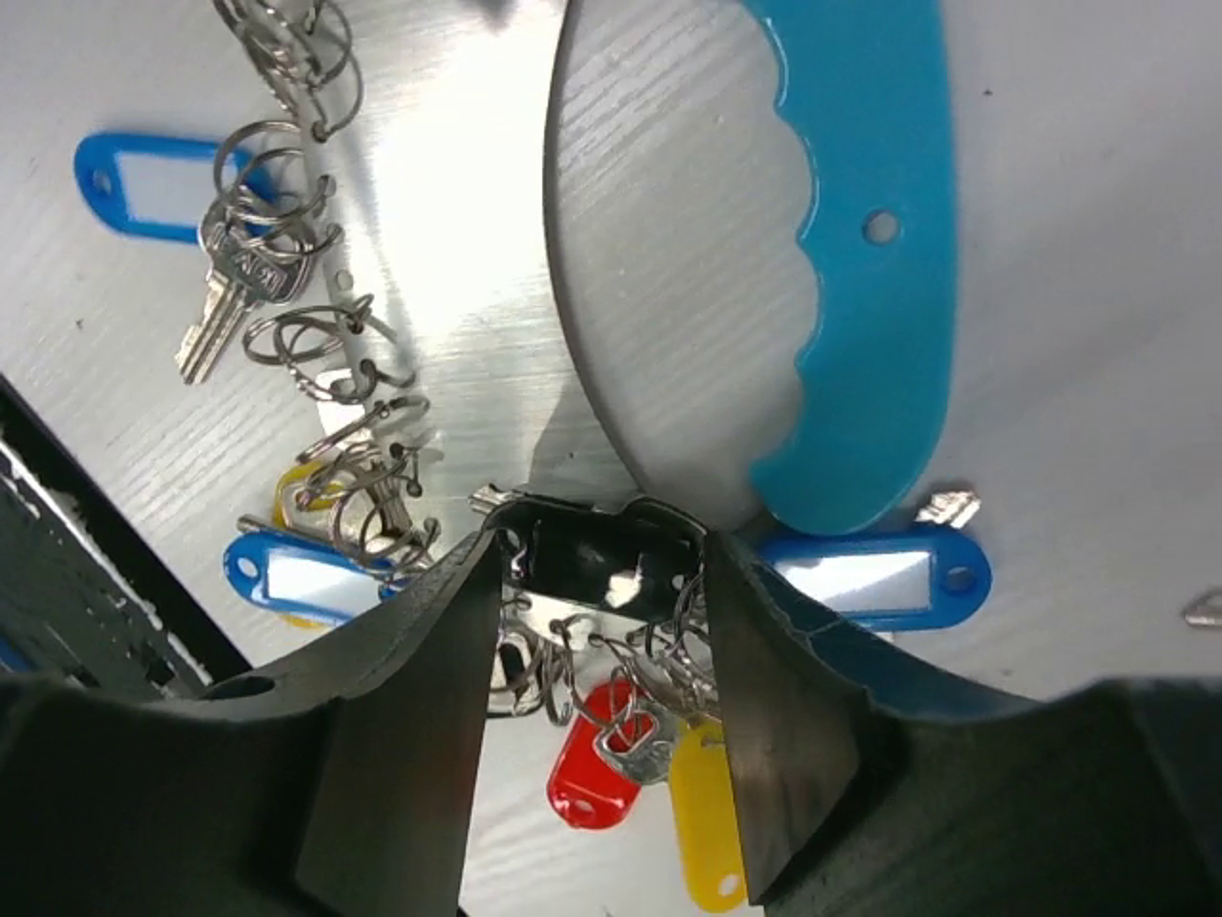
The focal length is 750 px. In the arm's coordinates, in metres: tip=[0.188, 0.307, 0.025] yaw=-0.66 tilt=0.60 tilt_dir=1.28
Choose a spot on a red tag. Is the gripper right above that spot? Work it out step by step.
Red tag: at (592, 797)
Going straight down, the gripper lands at: (610, 529)
Gap right in the picture ≈ -0.004 m
Gap up in the picture ≈ -0.073 m
Picture right, in the arm's axes = (cos(yaw), sin(yaw)) = (cos(-0.66), sin(-0.66)) = (0.790, -0.613)
Picture up, in the arm's axes = (-sin(yaw), cos(yaw)) = (0.613, 0.790)
Move = gap right * picture right + gap up * picture up = -0.004 * (0.790, -0.613) + (-0.073) * (0.613, 0.790) = (-0.048, -0.055) m
New position = tip + move = (0.188, 0.307) + (-0.048, -0.055) = (0.140, 0.252) m
Length of the move = sqrt((-0.048)^2 + (-0.055)^2) = 0.073 m
Lined up (within 0.02 m)? 0.073 >= 0.02, so no
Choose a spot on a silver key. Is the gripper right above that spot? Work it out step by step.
Silver key: at (243, 277)
Going straight down, the gripper lands at: (610, 529)
Gap right in the picture ≈ -0.087 m
Gap up in the picture ≈ 0.049 m
Picture right, in the arm's axes = (cos(yaw), sin(yaw)) = (cos(-0.66), sin(-0.66)) = (0.790, -0.613)
Picture up, in the arm's axes = (-sin(yaw), cos(yaw)) = (0.613, 0.790)
Move = gap right * picture right + gap up * picture up = -0.087 * (0.790, -0.613) + 0.049 * (0.613, 0.790) = (-0.039, 0.092) m
New position = tip + move = (0.188, 0.307) + (-0.039, 0.092) = (0.149, 0.399) m
Length of the move = sqrt((-0.039)^2 + 0.092^2) = 0.100 m
Lined up (within 0.02 m)? 0.100 >= 0.02, so no
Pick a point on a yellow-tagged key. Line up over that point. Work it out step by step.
Yellow-tagged key: at (701, 797)
Going straight down, the gripper lands at: (610, 529)
Gap right in the picture ≈ 0.022 m
Gap up in the picture ≈ -0.061 m
Picture right, in the arm's axes = (cos(yaw), sin(yaw)) = (cos(-0.66), sin(-0.66)) = (0.790, -0.613)
Picture up, in the arm's axes = (-sin(yaw), cos(yaw)) = (0.613, 0.790)
Move = gap right * picture right + gap up * picture up = 0.022 * (0.790, -0.613) + (-0.061) * (0.613, 0.790) = (-0.020, -0.062) m
New position = tip + move = (0.188, 0.307) + (-0.020, -0.062) = (0.168, 0.245) m
Length of the move = sqrt((-0.020)^2 + (-0.062)^2) = 0.065 m
Lined up already (within 0.02 m)? 0.065 >= 0.02, so no
